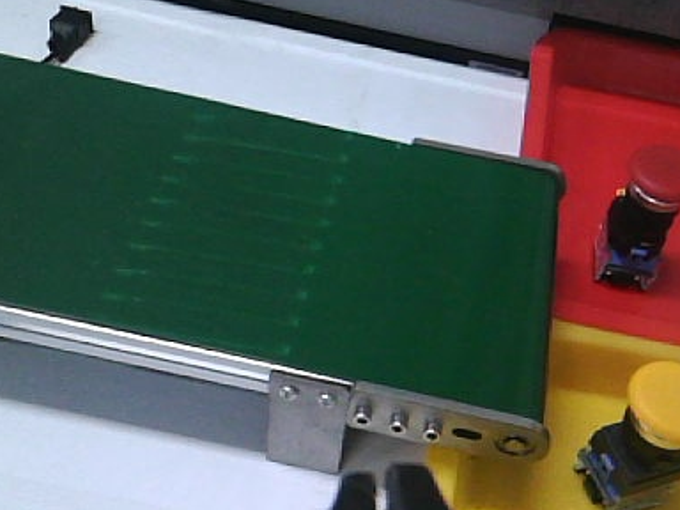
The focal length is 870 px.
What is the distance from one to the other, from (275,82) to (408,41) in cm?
10.1

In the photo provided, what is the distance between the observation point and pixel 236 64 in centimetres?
58.4

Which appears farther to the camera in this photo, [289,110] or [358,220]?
[289,110]

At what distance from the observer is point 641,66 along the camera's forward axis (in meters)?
0.571

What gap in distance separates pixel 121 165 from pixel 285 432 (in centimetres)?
14.6

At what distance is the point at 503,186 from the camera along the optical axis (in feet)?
1.384

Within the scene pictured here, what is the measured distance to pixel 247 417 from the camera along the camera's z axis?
40.8 cm

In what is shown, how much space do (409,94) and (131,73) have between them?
7.02 inches

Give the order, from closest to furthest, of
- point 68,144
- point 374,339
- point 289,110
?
point 374,339
point 68,144
point 289,110

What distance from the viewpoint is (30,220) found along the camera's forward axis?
384mm

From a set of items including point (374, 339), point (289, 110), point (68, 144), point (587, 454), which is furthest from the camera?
point (289, 110)

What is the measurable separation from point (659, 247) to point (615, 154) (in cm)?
11.5

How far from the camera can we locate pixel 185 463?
389 mm

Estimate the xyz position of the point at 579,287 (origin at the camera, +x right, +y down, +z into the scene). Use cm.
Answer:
(13.2, 1.8, 47.3)

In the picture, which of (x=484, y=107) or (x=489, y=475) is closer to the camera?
(x=489, y=475)

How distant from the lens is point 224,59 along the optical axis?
0.587 meters

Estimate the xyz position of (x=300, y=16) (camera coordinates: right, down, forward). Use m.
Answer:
(-0.027, -0.164, 0.615)

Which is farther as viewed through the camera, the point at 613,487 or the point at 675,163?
the point at 675,163

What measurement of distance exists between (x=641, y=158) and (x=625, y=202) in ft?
0.081

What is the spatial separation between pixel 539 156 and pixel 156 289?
0.824ft

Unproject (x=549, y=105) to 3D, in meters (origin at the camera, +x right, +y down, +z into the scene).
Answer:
(0.133, -0.095, 0.553)

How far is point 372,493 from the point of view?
0.107 metres

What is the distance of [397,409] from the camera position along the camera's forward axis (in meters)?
0.340
